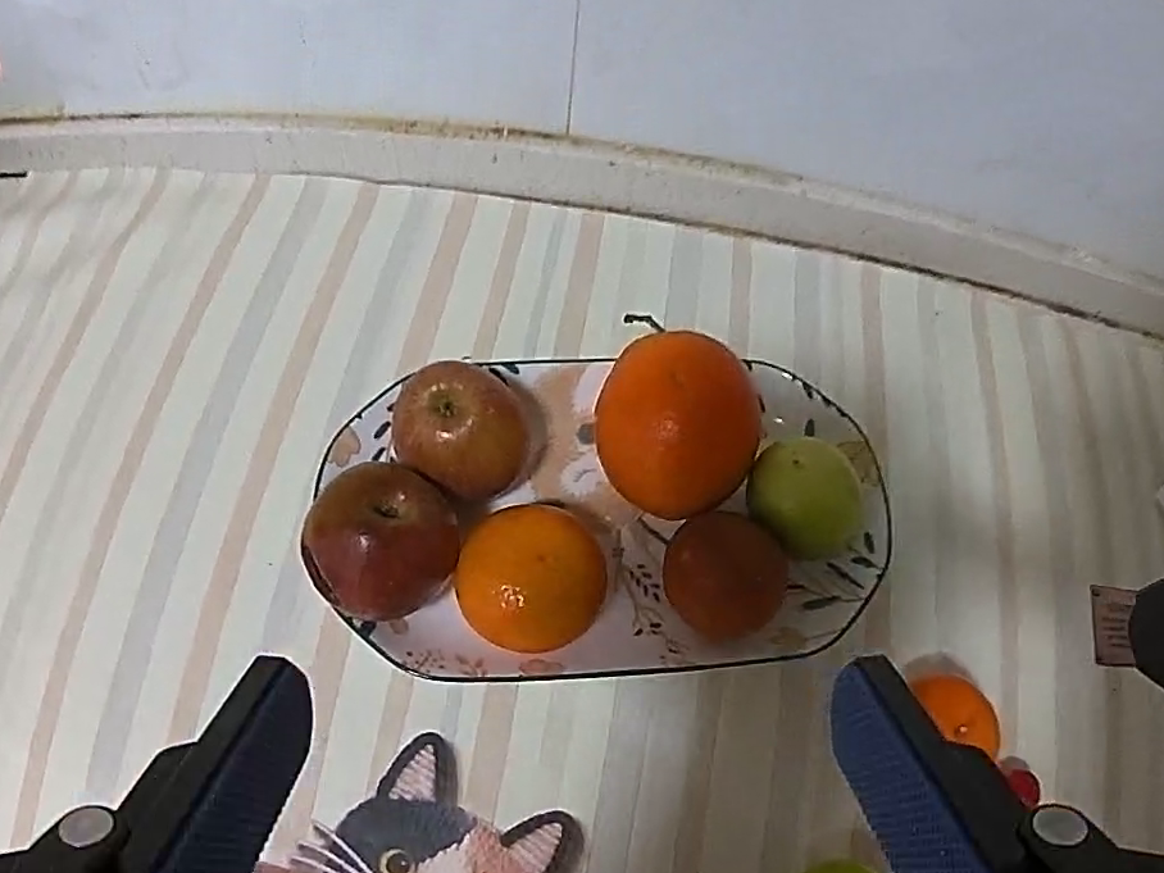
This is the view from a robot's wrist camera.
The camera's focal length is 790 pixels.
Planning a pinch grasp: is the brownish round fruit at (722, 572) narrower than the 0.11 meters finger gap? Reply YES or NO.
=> YES
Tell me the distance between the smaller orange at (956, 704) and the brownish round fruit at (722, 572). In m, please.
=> 0.127 meters
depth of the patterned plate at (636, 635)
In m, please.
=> 0.351 meters
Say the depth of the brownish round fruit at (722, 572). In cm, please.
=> 32.2 centimeters
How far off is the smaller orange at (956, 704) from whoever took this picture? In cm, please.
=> 30.9 centimeters
